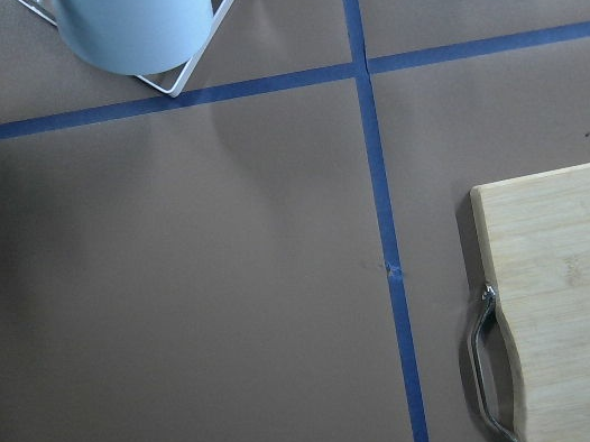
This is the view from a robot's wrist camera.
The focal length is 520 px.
distance from camera to point (245, 429): 34.4 centimetres
point (246, 395) depth: 34.4 centimetres
distance from camera to point (381, 121): 34.1 centimetres
point (297, 150) depth value: 34.2 centimetres
